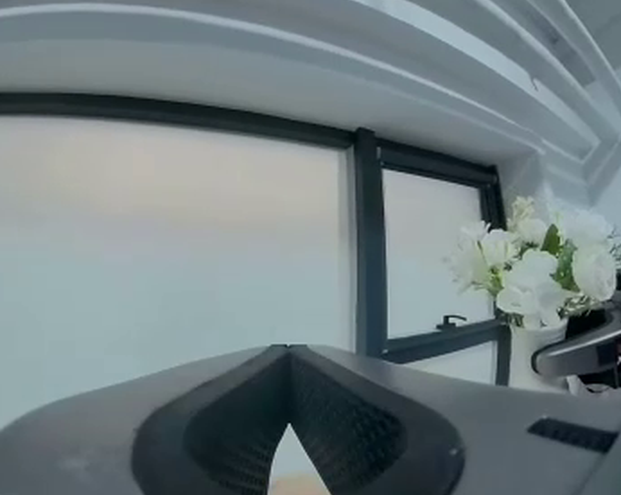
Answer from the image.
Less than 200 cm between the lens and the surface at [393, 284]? Yes.
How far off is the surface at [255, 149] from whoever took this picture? 93.9 cm.
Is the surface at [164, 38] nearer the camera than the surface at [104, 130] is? Yes.
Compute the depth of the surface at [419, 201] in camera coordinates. 116.1 cm.
